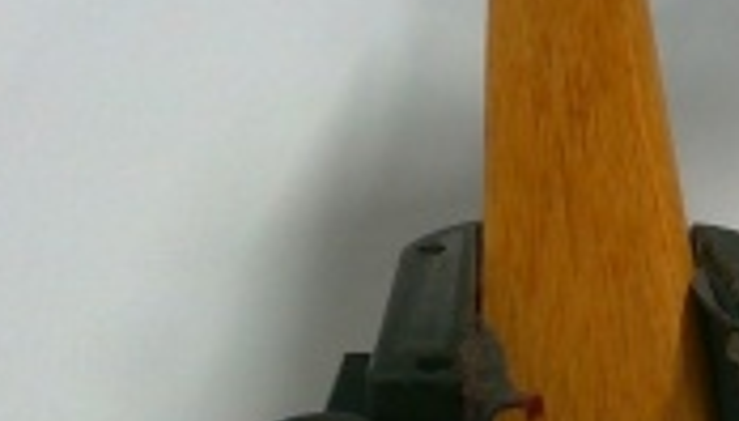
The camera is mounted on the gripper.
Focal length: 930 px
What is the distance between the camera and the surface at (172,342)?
About 25.2 centimeters.
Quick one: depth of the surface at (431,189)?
About 26.6 centimeters.
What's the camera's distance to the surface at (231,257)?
About 26.2 centimeters.
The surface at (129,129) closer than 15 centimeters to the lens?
No.
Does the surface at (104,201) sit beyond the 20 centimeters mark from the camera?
Yes.
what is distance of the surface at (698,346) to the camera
About 8.3 centimeters.
